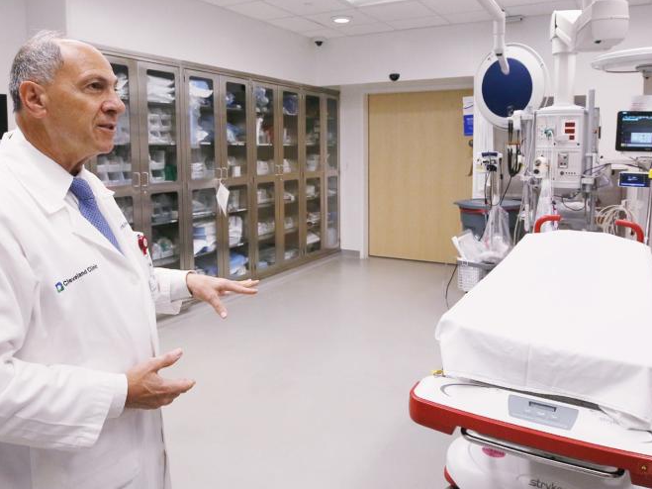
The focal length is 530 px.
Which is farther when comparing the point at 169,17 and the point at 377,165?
the point at 377,165

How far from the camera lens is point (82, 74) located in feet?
3.87

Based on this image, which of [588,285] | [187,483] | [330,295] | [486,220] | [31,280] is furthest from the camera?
[330,295]

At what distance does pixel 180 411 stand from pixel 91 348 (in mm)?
2044

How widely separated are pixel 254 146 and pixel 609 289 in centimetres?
427

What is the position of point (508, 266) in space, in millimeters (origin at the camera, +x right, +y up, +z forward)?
(713, -86, 2027)

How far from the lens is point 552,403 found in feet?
4.71

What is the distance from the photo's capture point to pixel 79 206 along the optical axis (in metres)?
1.30

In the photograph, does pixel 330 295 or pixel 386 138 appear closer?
pixel 330 295

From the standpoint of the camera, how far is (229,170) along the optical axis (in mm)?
5207

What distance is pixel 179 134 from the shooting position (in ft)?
15.1

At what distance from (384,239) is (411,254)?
0.42 metres

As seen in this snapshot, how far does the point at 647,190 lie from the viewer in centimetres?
478

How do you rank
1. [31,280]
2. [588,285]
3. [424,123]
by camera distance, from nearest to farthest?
1. [31,280]
2. [588,285]
3. [424,123]

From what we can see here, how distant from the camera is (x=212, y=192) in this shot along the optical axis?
510 centimetres

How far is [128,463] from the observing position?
1248 mm

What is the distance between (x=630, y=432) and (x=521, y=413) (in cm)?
27

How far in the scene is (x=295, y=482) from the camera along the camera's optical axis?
7.97 feet

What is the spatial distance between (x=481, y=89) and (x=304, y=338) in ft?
7.46

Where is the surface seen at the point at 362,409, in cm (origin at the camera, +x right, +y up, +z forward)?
(21, -93, 305)

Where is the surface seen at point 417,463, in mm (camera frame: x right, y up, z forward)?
(434, -1030, 2526)

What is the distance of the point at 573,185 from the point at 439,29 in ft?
9.71

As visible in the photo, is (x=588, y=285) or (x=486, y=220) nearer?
(x=588, y=285)
